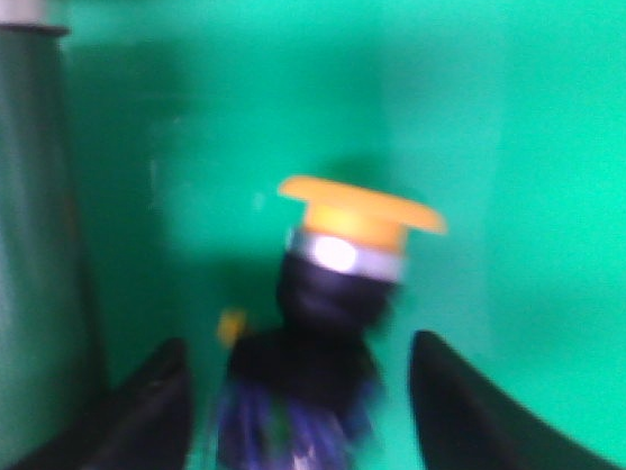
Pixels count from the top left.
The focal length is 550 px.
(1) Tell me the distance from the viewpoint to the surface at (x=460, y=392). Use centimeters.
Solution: 8.9
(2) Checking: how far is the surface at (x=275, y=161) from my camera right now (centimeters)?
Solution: 13.2
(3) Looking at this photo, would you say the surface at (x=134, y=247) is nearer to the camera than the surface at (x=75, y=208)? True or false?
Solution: false
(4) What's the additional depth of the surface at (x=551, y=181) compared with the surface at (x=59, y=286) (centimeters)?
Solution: 5.5
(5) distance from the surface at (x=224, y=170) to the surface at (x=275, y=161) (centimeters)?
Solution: 1.3
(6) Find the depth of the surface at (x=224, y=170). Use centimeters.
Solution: 13.0
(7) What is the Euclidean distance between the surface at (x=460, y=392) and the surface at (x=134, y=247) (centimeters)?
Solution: 7.9
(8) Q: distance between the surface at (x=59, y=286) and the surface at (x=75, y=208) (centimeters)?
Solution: 1.4
